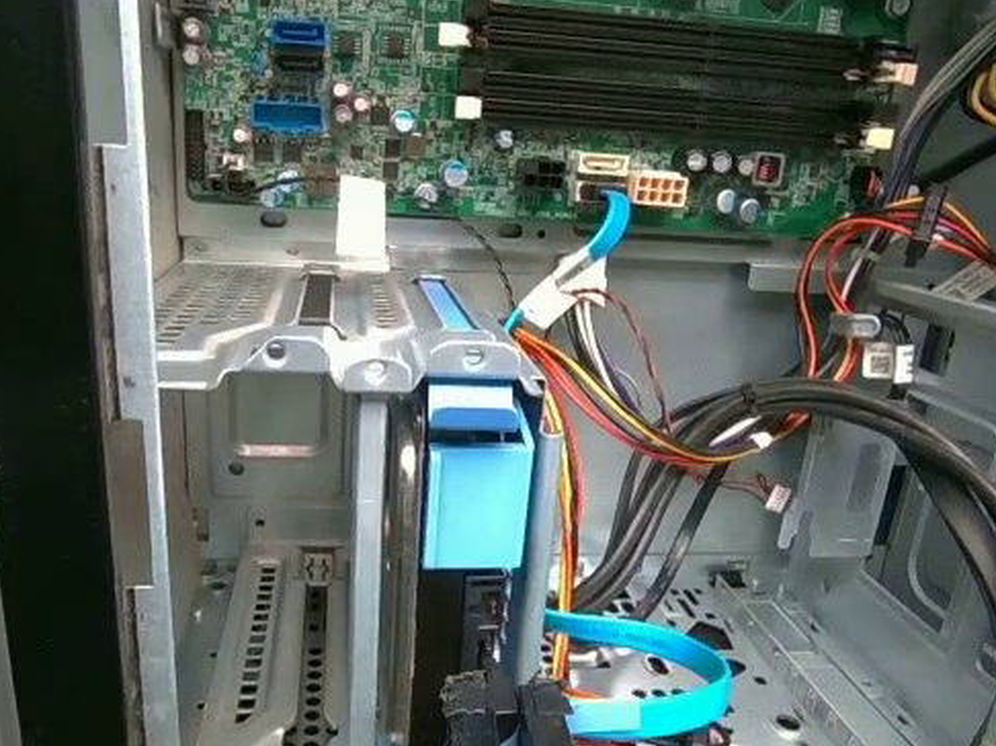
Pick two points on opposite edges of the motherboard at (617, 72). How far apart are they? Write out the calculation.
True size ≈ 24.0 cm
Edge pixels: (177, 65), (912, 78)
Apparent size = √((912 - 177)² + (78 - 65)²) = 735 px
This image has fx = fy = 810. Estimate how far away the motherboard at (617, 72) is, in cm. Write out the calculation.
Distance = focal length · true size / apparent size = 810 · 24.0 / 735 = 26.4 cm
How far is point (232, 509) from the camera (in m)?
0.322
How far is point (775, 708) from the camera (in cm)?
27.5
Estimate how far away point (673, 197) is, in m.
0.281
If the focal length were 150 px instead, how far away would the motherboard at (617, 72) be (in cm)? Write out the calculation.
Distance = focal length · true size / apparent size = 150 · 24.0 / 735 = 4.9 cm
